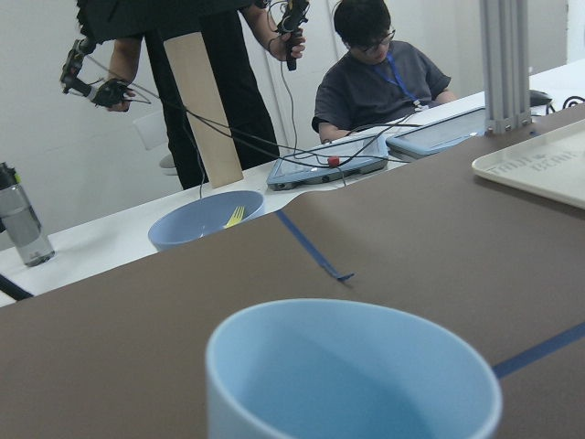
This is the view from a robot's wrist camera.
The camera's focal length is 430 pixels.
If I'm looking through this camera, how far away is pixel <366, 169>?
around 0.942 metres
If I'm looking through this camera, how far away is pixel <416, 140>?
around 1.015 metres
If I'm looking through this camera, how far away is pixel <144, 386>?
around 0.375 metres
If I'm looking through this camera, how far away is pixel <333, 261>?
around 0.483 metres
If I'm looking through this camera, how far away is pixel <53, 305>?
around 0.575 metres
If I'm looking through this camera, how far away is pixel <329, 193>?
around 0.684 metres
